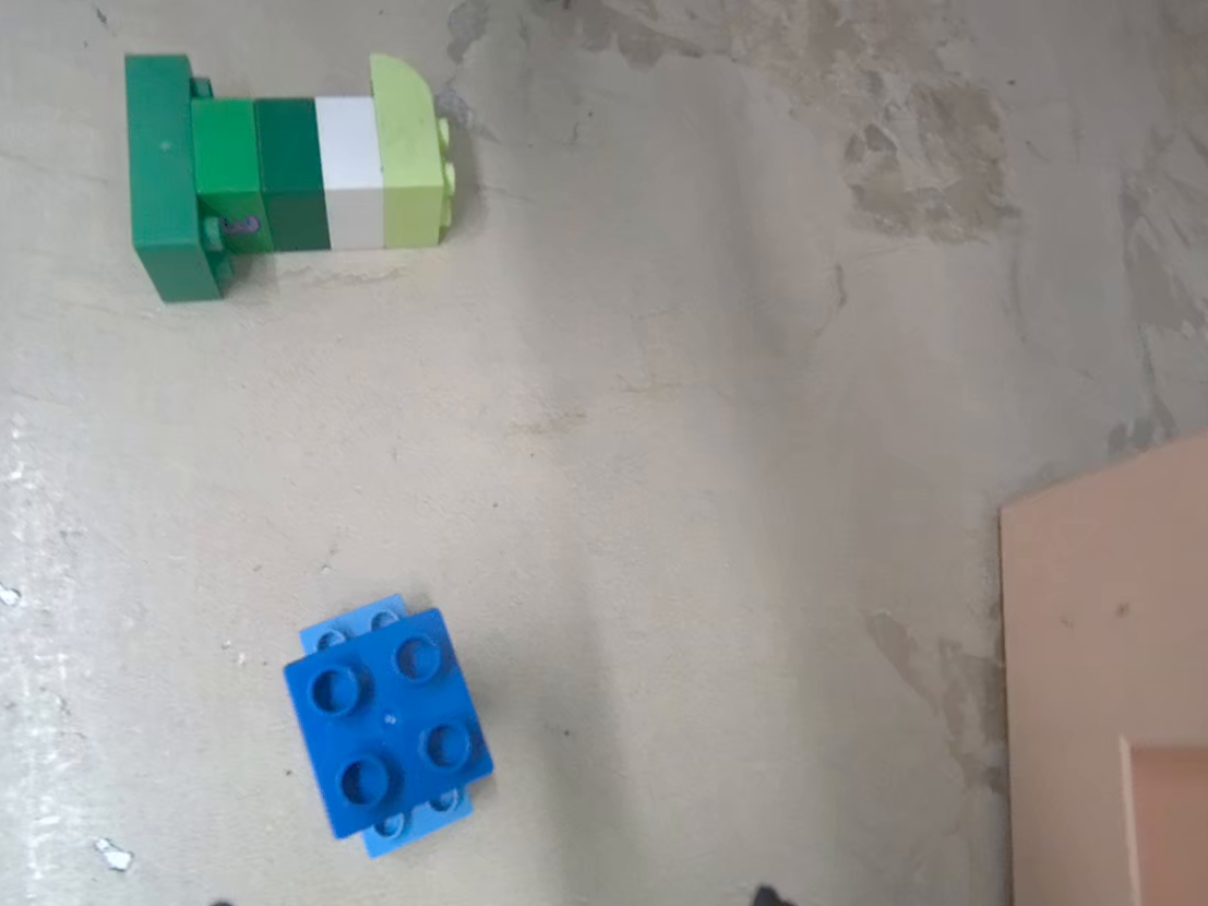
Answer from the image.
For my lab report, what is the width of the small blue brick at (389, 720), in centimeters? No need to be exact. approximately 3 cm
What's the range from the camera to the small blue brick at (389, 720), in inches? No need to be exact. approximately 5 in
